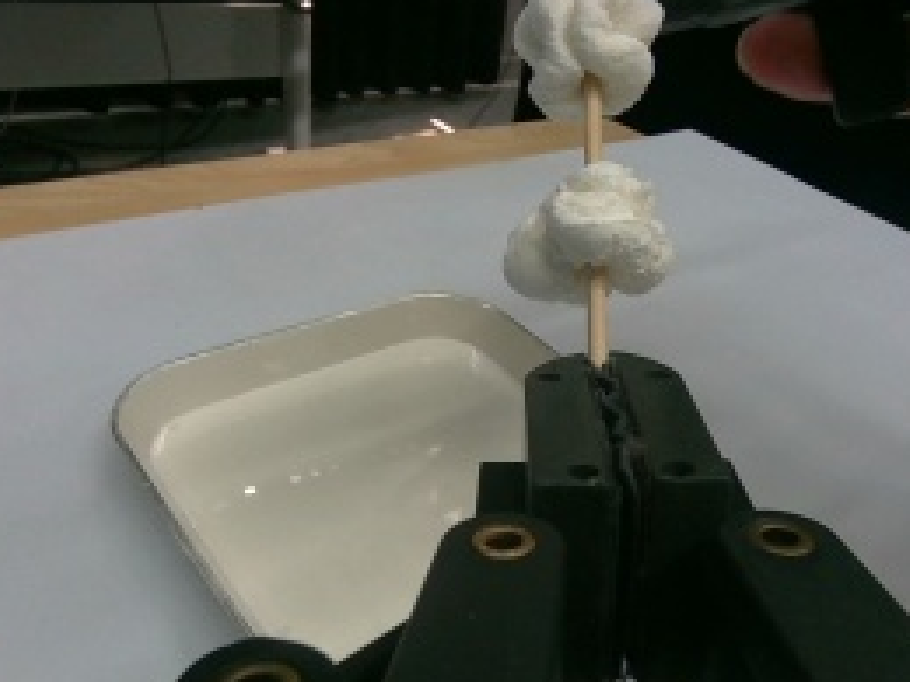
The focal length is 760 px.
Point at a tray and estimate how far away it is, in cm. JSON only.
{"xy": [309, 438], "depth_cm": 25.9}
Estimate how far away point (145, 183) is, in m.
0.433
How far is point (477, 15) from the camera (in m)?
2.337
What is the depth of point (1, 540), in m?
0.211
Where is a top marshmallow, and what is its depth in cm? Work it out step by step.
Position in the image: (589, 19)
Edge pixels: (516, 48), (645, 48)
Apparent size = 645 − 516 = 129 px
Actual size ≈ 2.8 cm
Depth = focal length × actual size / apparent size = 760 × 2.8 / 129 = 16.5 cm
